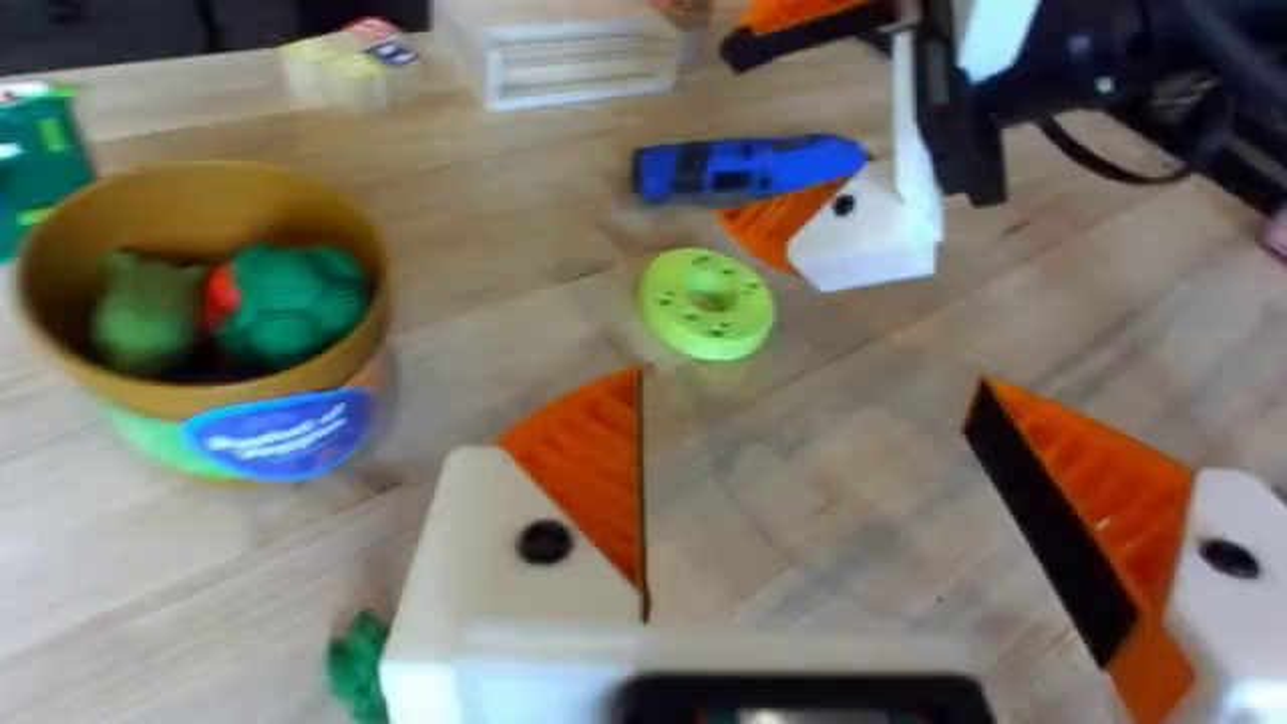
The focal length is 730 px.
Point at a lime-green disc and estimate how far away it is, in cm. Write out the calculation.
Location: (704, 300)
Edge pixels: (638, 304), (773, 304)
Span in the image = 773 − 638 = 135 px
Physical span ≈ 9.0 cm
Distance = focal length × physical span / span in the image = 730 × 9.0 / 135 = 48.7 cm
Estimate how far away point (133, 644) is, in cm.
29.8
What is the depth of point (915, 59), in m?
0.297
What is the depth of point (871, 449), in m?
0.449
